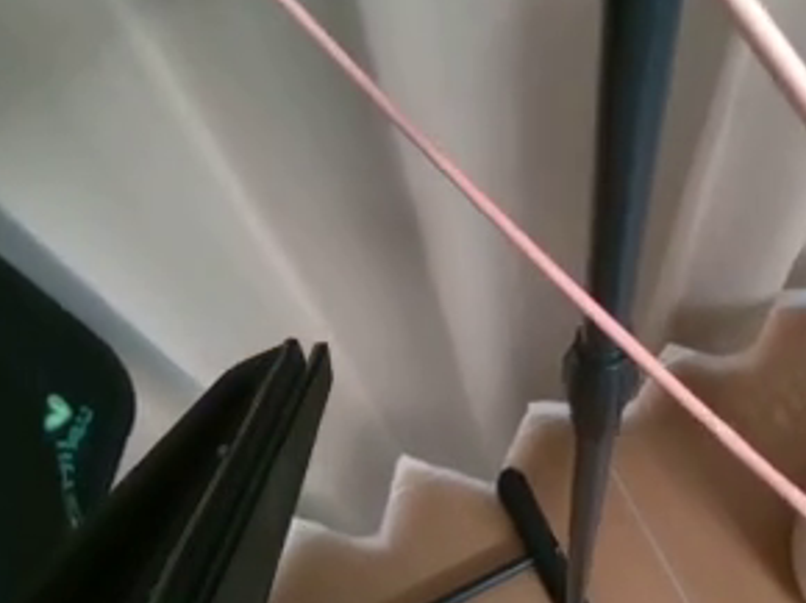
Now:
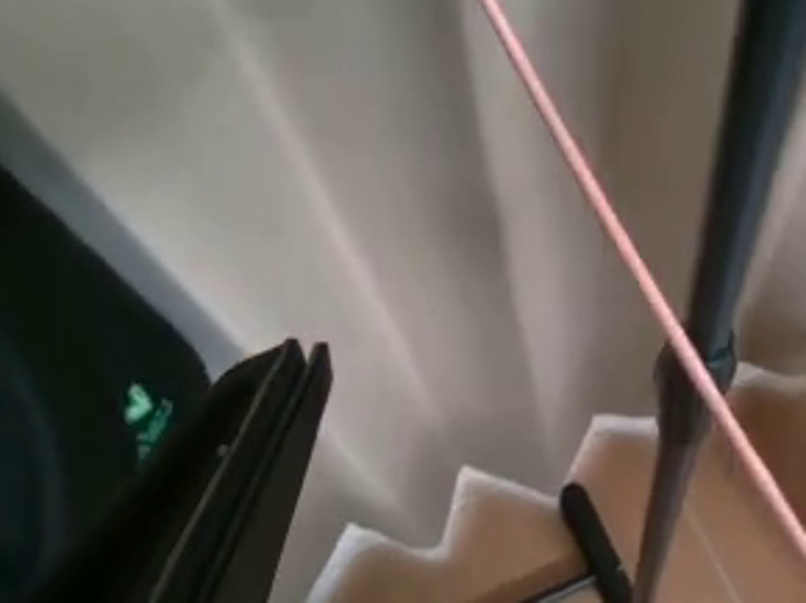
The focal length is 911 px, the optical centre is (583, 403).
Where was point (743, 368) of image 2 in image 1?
[671, 349]
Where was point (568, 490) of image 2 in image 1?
[505, 475]
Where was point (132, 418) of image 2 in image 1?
[51, 426]
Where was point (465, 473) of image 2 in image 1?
[404, 463]
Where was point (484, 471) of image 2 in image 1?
[422, 460]
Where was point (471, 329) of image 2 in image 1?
[397, 323]
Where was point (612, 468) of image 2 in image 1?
[549, 452]
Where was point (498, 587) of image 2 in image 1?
[439, 573]
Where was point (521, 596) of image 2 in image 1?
[461, 580]
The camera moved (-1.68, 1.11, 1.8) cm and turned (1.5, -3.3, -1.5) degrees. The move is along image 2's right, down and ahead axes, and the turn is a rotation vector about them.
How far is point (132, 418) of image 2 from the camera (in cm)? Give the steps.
Match in image 1: (51, 426)
Lens distortion: small
With the camera's turn undone = (51, 426) rotated by (-1.5, 3.3, 1.5) degrees = (118, 436)
Shift in y = 436 - 418 = 18 px
Pixels from centre = 436 - 403 = 33 px
Depth = (focal length * move down - pixels from centre * move ahead) / shift = (911 * 1.11 - 33 * 1.8) / 18 = (1011.21 - 59.4) / 18 = 951.81 / 18 = 52.9 cm
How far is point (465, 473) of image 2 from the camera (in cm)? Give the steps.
Match in image 1: (404, 463)
Lens distortion: small
With the camera's turn undone = (404, 463) rotated by (-1.5, 3.3, 1.5) degrees = (456, 482)
Shift in x = 456 - 465 = -9 px, too small to triangulate
Depth ~ 120.6 cm
